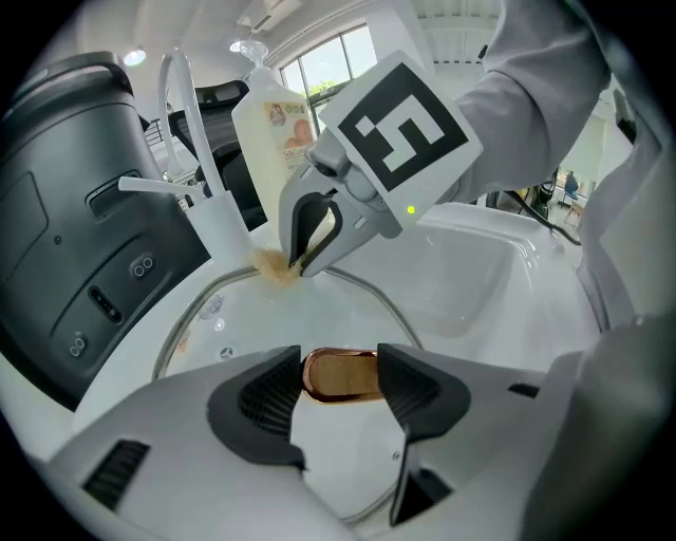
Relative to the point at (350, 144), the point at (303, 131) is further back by 10.3 cm.
